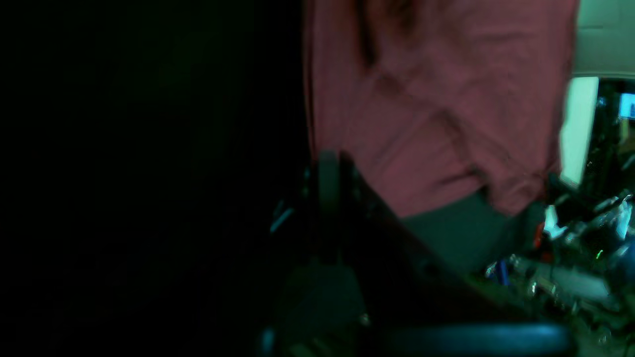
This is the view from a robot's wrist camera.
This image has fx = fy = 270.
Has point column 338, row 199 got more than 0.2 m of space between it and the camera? No
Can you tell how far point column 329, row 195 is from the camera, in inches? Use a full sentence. Along the camera's viewing axis, point column 329, row 195 is 3.9 in out.
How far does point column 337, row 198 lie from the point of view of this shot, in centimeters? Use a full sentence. Point column 337, row 198 lies at roughly 9.9 cm from the camera.
